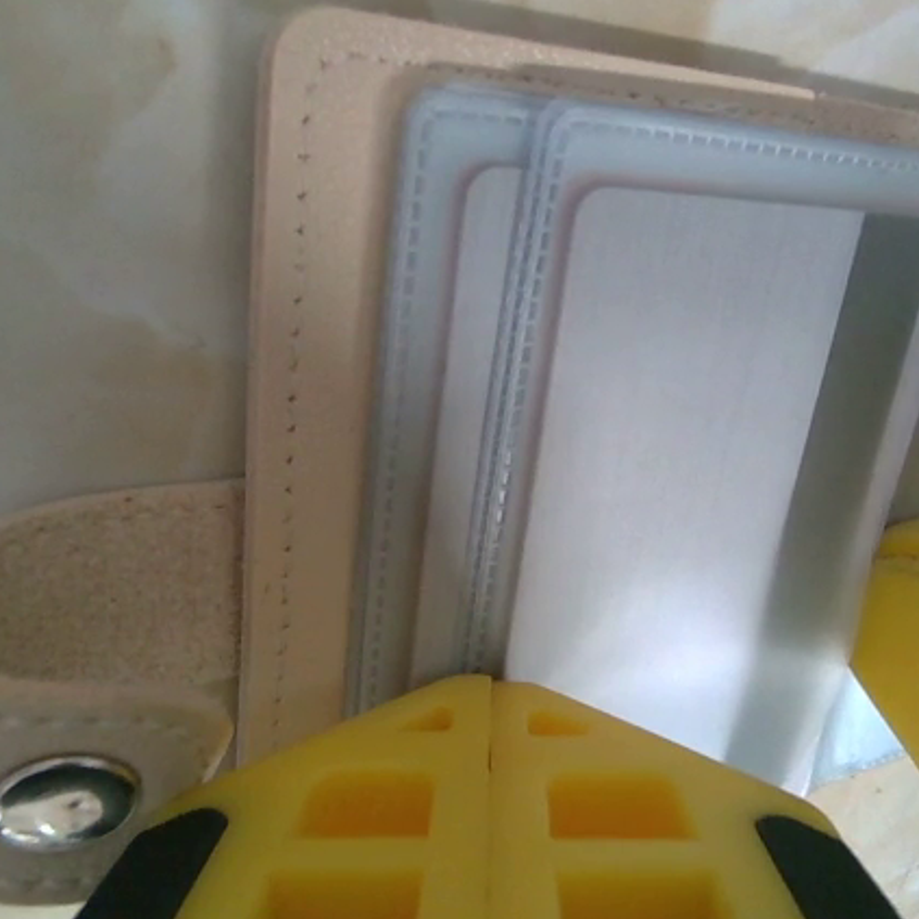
To get the tool pointing straight at the tan stitched-leather card holder at (326, 318), which way do I go and by how much?
A. left by 0.015 m; up by 0.046 m
B. left by 0.015 m; down by 0.046 m
A
